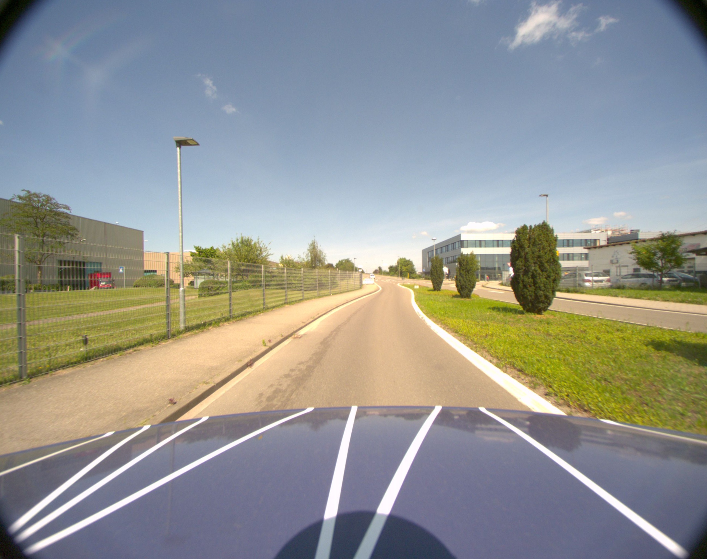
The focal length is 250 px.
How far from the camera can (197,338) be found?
667 centimetres

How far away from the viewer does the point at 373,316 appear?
36.8 feet

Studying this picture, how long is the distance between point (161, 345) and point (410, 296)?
18.0 metres

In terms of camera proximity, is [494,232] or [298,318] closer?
[298,318]

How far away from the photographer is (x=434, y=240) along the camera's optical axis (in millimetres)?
58945

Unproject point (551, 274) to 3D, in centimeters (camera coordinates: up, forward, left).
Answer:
(23, 803, -637)

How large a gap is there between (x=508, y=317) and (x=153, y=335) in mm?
11149

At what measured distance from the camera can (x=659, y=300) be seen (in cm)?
1205

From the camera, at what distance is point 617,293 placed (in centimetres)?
1480

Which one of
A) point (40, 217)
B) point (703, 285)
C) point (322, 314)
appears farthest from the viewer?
point (40, 217)

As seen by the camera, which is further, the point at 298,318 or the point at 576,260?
the point at 576,260

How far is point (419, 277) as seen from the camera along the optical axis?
7884 centimetres

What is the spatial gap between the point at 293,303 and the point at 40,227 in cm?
4185

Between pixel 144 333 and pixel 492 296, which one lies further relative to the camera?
pixel 492 296

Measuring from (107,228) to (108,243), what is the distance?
2.70 meters

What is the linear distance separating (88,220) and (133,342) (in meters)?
55.2

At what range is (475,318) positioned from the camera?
30.5 feet

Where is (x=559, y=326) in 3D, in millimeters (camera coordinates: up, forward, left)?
(-1386, 7789, -6432)

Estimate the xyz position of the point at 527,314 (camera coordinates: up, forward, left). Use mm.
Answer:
(-1118, 8613, -5972)

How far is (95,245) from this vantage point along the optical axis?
43.0 meters

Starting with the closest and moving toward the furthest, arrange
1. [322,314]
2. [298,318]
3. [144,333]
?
[144,333] < [298,318] < [322,314]

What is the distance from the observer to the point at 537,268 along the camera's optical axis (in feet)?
26.8

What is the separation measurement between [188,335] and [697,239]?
49881mm
